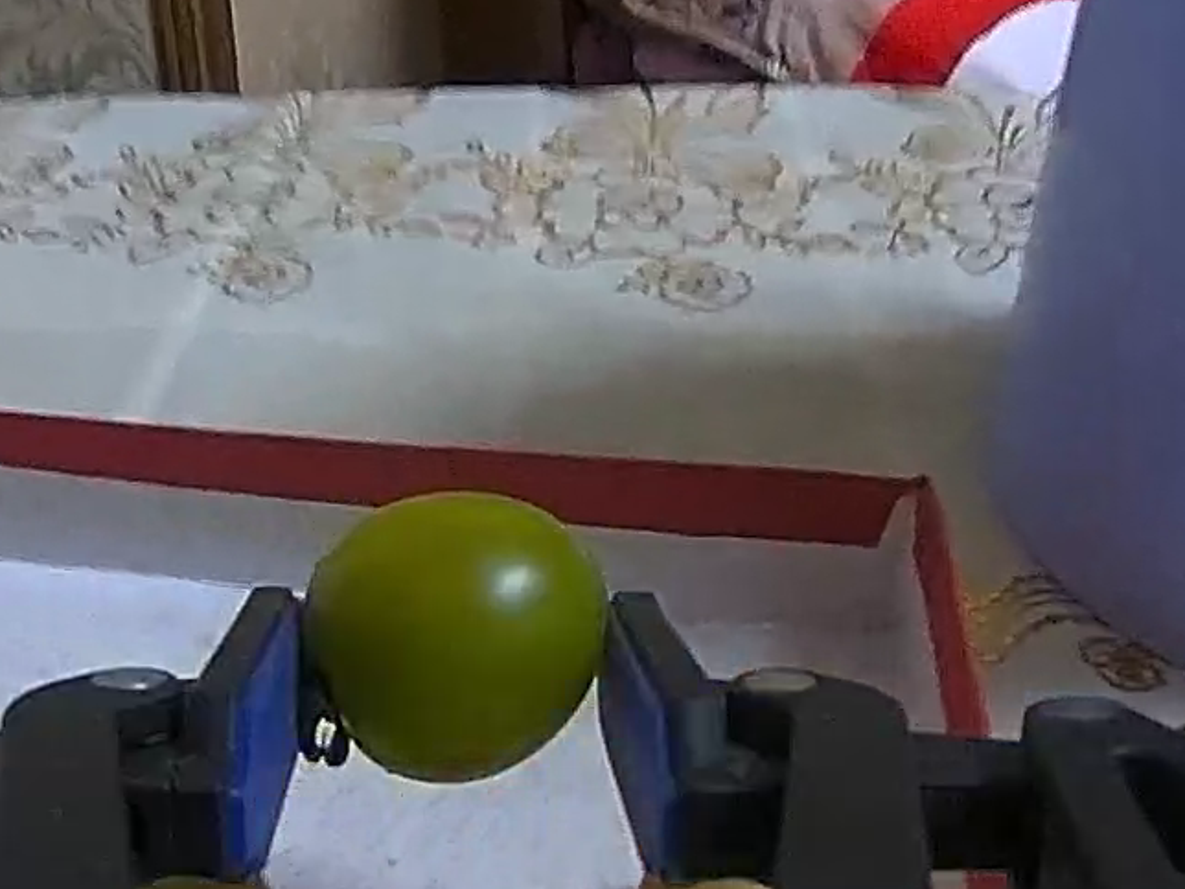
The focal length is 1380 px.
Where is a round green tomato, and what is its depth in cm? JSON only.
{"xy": [455, 617], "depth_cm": 13.2}
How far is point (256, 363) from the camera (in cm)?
35.3
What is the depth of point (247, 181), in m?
0.450
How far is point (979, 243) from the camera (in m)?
0.393
